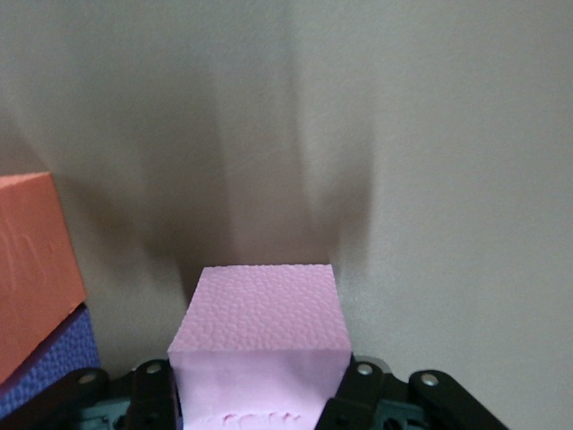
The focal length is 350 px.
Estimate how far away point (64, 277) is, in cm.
15.2
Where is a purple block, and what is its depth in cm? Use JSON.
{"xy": [68, 349], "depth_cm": 15.3}
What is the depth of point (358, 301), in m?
0.172
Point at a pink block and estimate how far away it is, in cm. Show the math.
Pixel: (260, 349)
Opposite edges: (169, 347), (350, 347)
Size in pixels = 350 − 169 = 181 px
Actual size ≈ 5.8 cm
Depth = focal length × actual size / size in pixels = 350 × 5.8 / 181 = 11.2 cm
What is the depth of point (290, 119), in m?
0.145
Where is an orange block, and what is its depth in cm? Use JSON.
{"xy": [42, 290], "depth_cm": 13.9}
